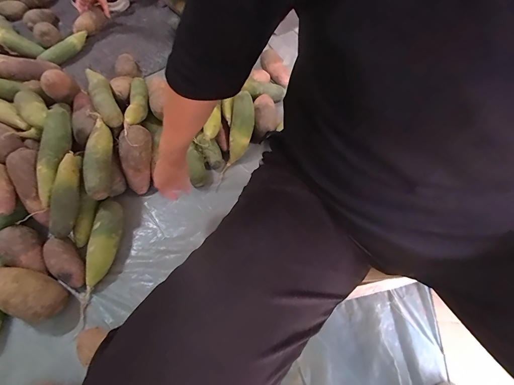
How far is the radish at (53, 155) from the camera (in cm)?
63.6
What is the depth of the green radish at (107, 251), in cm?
63.3
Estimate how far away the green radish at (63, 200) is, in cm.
62.0
